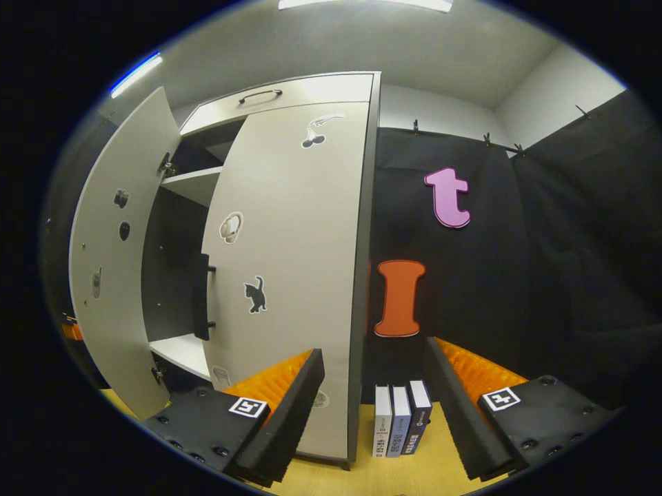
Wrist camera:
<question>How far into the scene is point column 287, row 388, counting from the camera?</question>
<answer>89mm</answer>
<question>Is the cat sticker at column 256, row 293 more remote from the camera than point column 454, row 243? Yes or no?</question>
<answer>no</answer>
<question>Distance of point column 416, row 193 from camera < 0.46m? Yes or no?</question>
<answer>no</answer>
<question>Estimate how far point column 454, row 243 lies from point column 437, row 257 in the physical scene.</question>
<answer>89mm</answer>
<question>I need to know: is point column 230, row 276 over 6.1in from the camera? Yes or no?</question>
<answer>yes</answer>
